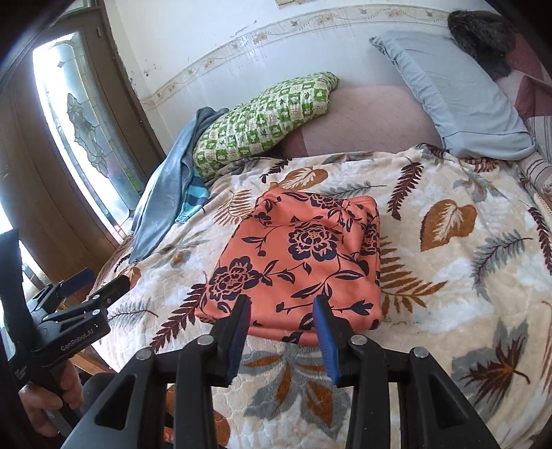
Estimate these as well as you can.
**Question:** the camera and the surface at (336, 215) less than 10 cm apart?
a. Yes b. No
**Answer:** b.

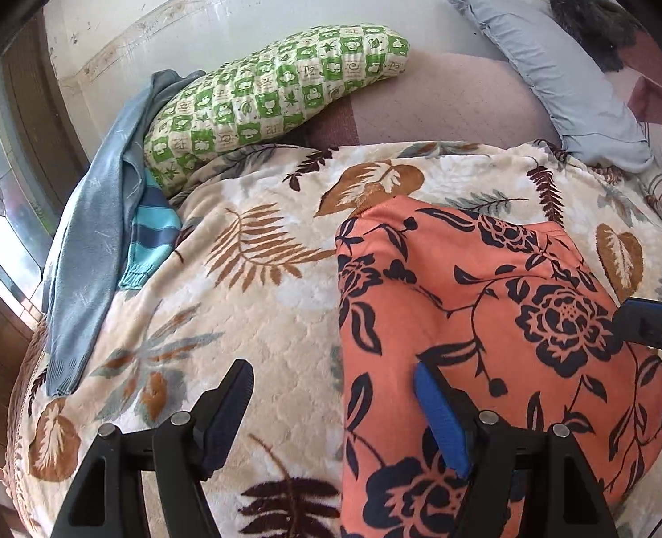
**Question:** the camera and the surface at (318, 184) less than 20 cm apart?
a. Yes b. No
**Answer:** b.

